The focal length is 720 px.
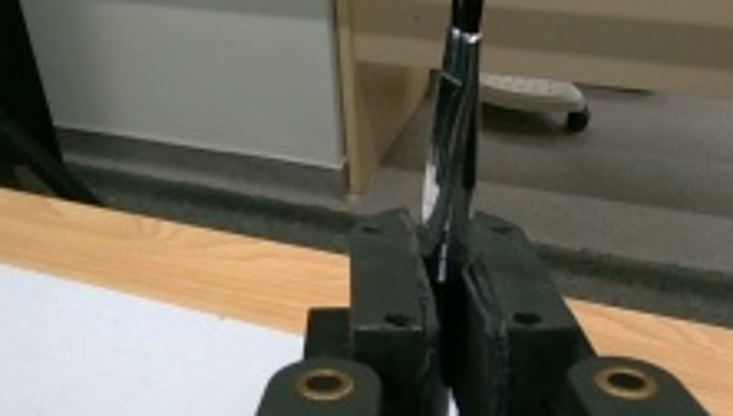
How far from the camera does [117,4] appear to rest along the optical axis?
5.086ft

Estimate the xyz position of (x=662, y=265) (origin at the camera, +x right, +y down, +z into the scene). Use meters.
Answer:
(0.582, 0.114, 1.405)

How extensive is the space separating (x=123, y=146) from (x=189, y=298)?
1.424 m

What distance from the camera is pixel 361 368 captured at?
2.90 inches

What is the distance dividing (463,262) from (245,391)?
27.6cm

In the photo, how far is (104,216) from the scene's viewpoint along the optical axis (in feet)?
1.715

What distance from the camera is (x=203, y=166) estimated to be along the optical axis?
1720 millimetres

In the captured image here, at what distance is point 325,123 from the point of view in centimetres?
154.5

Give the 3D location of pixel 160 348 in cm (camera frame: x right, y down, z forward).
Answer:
(-10.9, 7.4, 37.6)

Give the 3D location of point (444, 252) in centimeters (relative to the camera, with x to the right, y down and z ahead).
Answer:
(1.1, 0.6, 9.8)

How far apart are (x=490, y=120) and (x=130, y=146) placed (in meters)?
0.934

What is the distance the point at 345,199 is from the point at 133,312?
123.3cm

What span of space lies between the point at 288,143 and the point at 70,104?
22.23 inches

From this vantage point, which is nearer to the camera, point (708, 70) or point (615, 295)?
point (708, 70)

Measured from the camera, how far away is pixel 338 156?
158.6cm

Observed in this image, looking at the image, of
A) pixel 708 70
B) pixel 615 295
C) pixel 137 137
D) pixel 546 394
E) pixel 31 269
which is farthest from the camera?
pixel 137 137

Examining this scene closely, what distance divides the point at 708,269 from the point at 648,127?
58.8 centimetres

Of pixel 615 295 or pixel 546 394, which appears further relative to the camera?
pixel 615 295

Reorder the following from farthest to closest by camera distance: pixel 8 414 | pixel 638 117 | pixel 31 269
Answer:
pixel 638 117 > pixel 31 269 > pixel 8 414

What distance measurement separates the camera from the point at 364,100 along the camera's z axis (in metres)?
1.563

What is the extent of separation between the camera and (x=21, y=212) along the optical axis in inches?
20.86

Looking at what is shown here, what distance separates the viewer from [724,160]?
1.724 meters

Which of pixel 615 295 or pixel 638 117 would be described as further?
pixel 638 117
